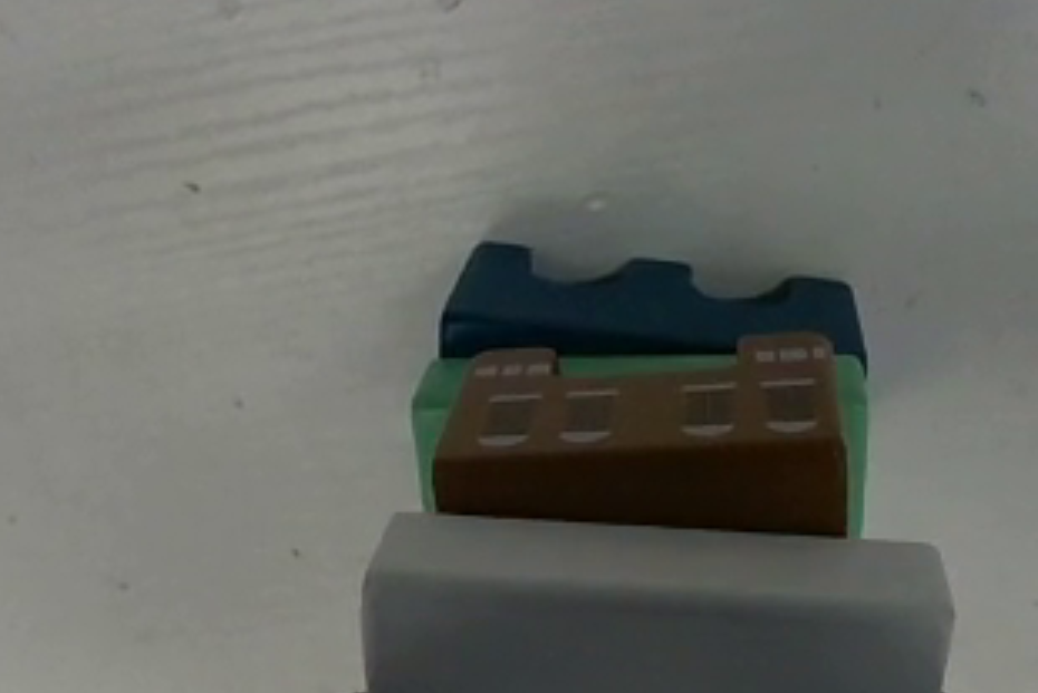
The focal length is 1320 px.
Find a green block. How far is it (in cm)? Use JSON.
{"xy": [436, 393], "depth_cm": 16.9}
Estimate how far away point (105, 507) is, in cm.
22.7
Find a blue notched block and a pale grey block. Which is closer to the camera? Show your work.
Blue notched block: pixel (644, 309), depth ≈ 18.6 cm
Pale grey block: pixel (557, 664), depth ≈ 13.5 cm
Comparison: 13.5 < 18.6
Closer: pale grey block
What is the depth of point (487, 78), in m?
0.187
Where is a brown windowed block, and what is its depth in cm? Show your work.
Pixel: (704, 446)
Endpoints: (443, 435), (842, 435)
Apparent span = 842 − 443 = 399 px
Real span ≈ 4.4 cm
Distance from the camera = focal length × real span / apparent span = 1320 × 4.4 / 399 = 14.6 cm
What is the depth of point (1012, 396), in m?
0.213
